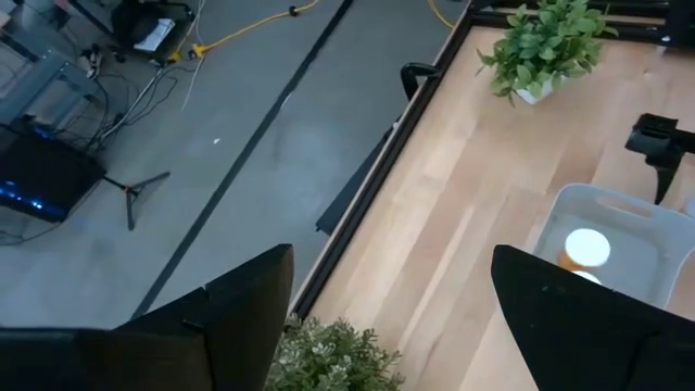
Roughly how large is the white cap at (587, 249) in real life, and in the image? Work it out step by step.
True span: about 4.5 cm
Edge pixels: (587, 229), (587, 266)
Span in the image = 266 - 229 = 37 px
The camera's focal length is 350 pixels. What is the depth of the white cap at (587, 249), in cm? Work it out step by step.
Depth = focal length * true span / span in the image = 350 * 4.5 / 37 = 42.6 cm
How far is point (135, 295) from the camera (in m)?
1.844
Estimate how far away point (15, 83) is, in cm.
219.3
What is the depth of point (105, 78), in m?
2.814
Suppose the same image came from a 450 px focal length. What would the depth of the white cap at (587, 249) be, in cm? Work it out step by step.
Depth = focal length * true span / span in the image = 450 * 4.5 / 37 = 54.7 cm
